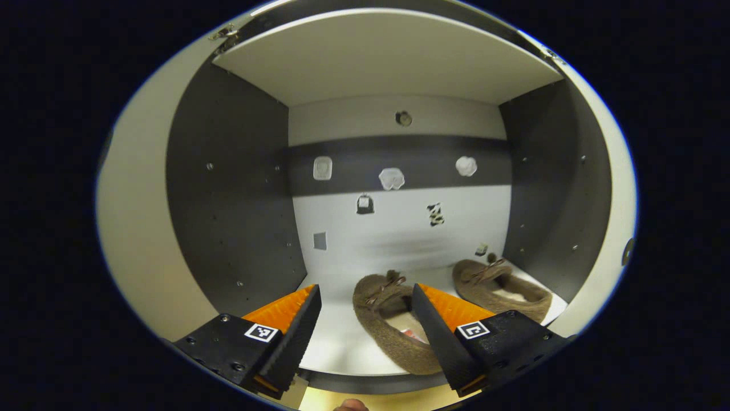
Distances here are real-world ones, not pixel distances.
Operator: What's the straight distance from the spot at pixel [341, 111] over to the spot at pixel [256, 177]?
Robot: 0.221 m
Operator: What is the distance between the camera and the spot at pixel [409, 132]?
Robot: 0.320 m
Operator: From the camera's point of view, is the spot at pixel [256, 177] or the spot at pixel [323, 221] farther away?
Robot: the spot at pixel [323, 221]
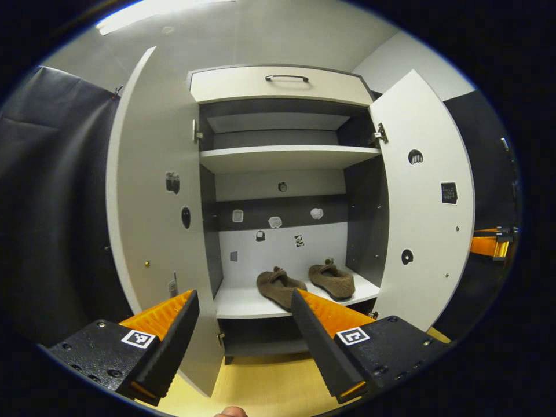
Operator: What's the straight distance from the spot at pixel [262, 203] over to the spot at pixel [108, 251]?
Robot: 0.637 m
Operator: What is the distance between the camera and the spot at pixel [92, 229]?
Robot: 0.393 m
